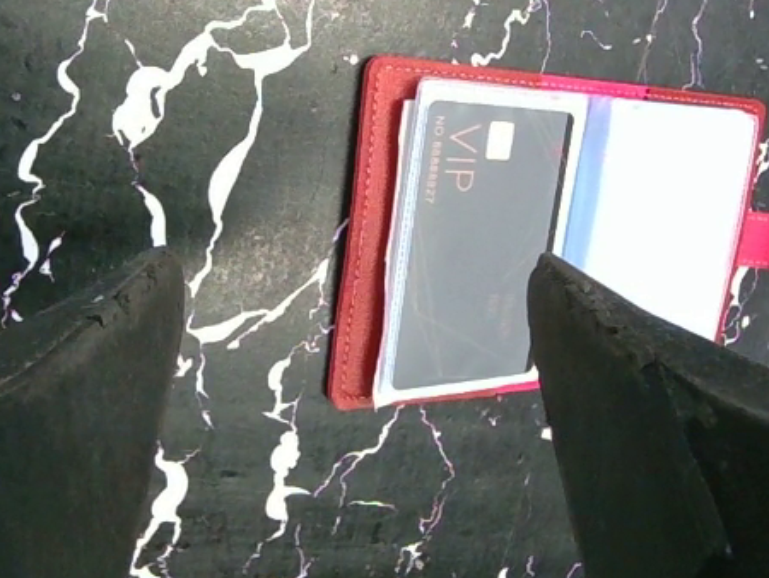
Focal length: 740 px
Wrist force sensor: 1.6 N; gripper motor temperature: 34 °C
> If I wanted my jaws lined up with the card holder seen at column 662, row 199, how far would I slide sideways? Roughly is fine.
right by 10 centimeters
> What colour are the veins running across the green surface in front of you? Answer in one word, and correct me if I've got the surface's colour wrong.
Black
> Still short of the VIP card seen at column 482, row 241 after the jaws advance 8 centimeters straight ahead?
nope
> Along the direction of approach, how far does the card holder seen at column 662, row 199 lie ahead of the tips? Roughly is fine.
about 7 centimeters
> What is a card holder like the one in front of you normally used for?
It is used to store and carry cards.
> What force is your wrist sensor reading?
My wrist force sensor reads 1.6 N.
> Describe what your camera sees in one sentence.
An open red card holder with a dark VIP card in a clear sleeve lies on a black, white-veined marble-patterned surface, with two dark gripper fingers in the foreground.
